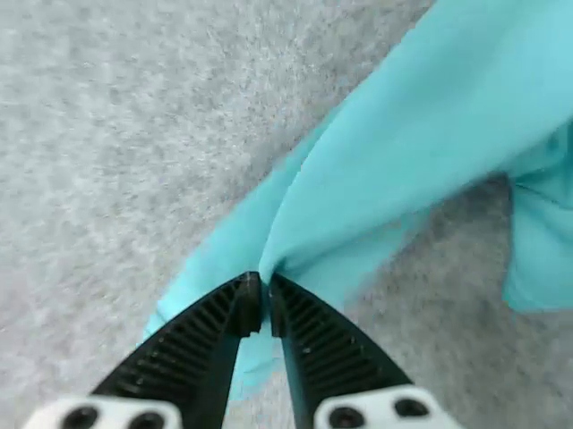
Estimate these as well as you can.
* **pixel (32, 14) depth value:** 207 mm
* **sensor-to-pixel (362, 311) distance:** 215 mm
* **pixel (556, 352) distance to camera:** 211 mm
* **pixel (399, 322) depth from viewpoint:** 214 mm
